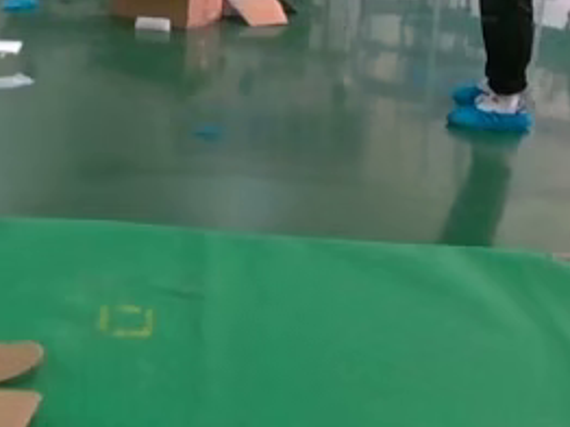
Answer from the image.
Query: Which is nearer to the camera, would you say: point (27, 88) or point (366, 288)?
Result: point (366, 288)
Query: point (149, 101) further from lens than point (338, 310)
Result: yes
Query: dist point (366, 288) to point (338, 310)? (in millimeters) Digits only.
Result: 46
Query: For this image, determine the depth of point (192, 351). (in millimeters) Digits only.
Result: 611
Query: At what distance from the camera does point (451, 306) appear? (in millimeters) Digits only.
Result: 705
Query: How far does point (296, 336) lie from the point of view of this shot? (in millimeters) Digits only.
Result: 643
